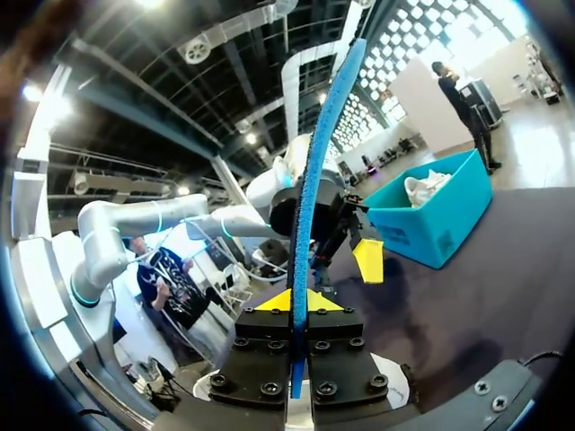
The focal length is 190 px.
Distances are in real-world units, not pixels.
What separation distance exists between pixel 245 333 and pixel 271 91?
20.402 feet

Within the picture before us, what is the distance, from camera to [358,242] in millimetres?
172

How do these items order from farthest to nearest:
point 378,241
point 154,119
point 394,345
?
point 154,119 → point 394,345 → point 378,241

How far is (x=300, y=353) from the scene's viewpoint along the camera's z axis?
0.267 feet

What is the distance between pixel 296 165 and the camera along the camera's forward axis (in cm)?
34.7

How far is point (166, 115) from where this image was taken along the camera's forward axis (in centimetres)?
319.3

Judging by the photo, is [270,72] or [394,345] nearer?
[394,345]

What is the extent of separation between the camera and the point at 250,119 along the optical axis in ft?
17.301

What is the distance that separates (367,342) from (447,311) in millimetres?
149

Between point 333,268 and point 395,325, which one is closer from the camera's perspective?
point 395,325

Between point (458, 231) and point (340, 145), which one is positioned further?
point (340, 145)

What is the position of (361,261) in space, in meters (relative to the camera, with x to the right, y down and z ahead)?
(0.057, 0.038, 0.165)

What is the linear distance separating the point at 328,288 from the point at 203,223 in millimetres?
492

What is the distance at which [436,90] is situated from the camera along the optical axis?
3.131 m

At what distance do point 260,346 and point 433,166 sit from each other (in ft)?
2.167

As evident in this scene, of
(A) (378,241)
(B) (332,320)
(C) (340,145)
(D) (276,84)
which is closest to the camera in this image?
(B) (332,320)

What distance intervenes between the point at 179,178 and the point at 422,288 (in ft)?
23.368

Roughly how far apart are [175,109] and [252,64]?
2153mm

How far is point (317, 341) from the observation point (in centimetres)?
6.8

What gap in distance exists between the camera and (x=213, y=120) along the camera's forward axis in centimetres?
461.0

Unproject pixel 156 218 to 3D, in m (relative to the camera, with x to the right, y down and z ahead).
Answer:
(-0.409, -0.006, 0.428)

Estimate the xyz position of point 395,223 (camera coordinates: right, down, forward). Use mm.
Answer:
(215, 5, 387)

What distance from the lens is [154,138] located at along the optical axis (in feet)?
10.971
